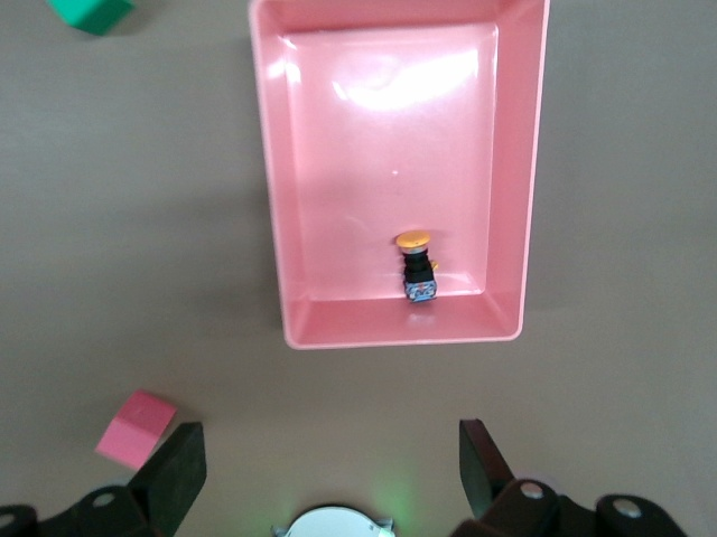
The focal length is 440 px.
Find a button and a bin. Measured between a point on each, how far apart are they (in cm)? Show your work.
Button: pixel (417, 266), depth ≈ 49.6 cm
Bin: pixel (387, 332), depth ≈ 46.4 cm
Gap in the image plane ≈ 8.0 cm
Depth gap = 49.6 - 46.4 = 3.2 cm
Total distance = sqrt(gap in the image plane^2 + depth gap^2) = sqrt(8.0^2 + 3.2^2) = 8.6 cm
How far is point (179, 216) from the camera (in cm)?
50.2
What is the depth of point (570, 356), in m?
0.565
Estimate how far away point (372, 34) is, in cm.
44.1
